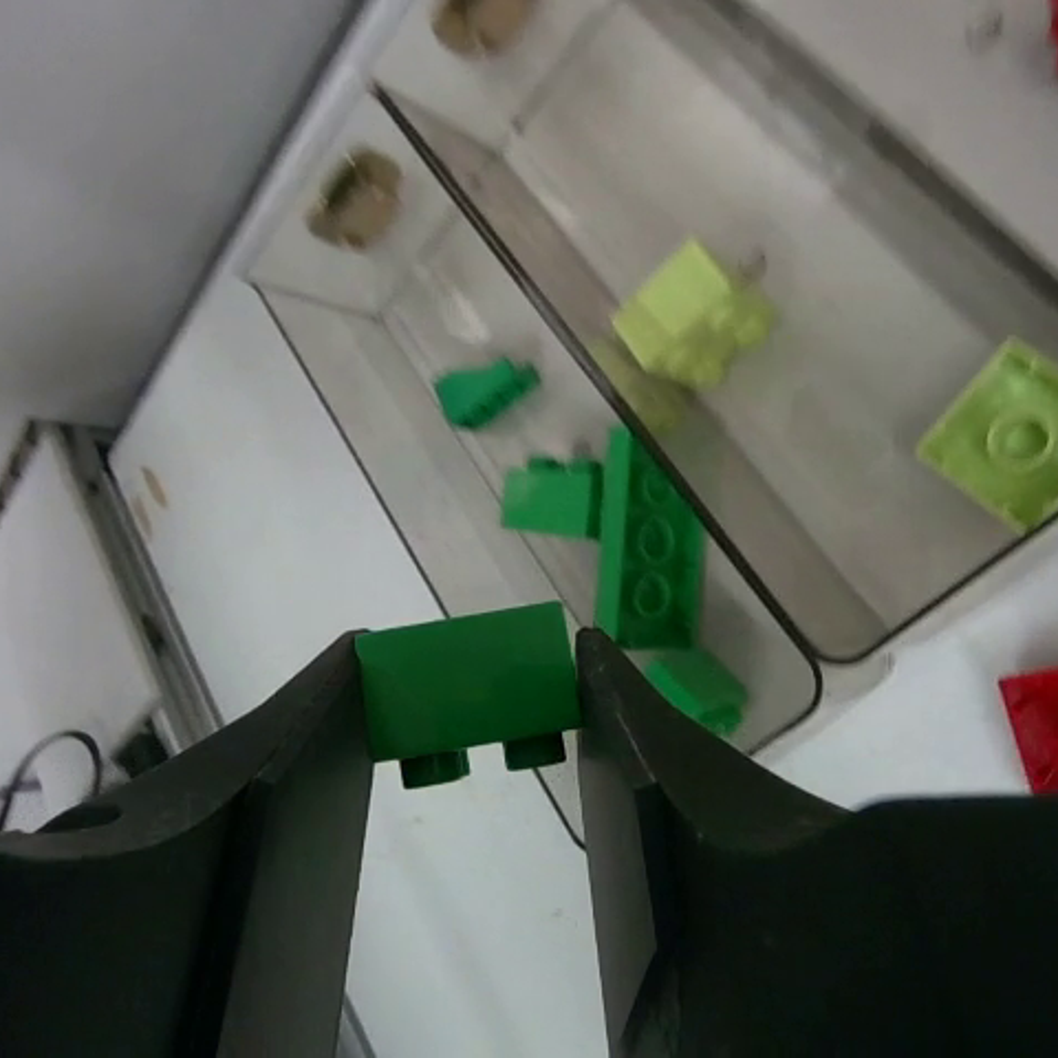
- From the camera's view, to catch the yellow-green lego at pixel (x=693, y=314) before it topples sideways into the dark green lego at pixel (x=452, y=684), put the support on its left or right side?
- left
- If I tell someone to run a cable straight from the camera to one object, which needs less cable, the dark green lego at pixel (x=452, y=684) or the yellow-green lego at pixel (x=693, y=314)?
- the dark green lego
- A lid slides in horizontally and hides the yellow-green lego at pixel (x=693, y=314) only after hiding the dark green lego at pixel (x=452, y=684). From which side of the image does it enter: left or right?
- left
- To bring the camera into contact with one of the dark green lego at pixel (x=452, y=684) or the yellow-green lego at pixel (x=693, y=314), which needs less travel?
- the dark green lego
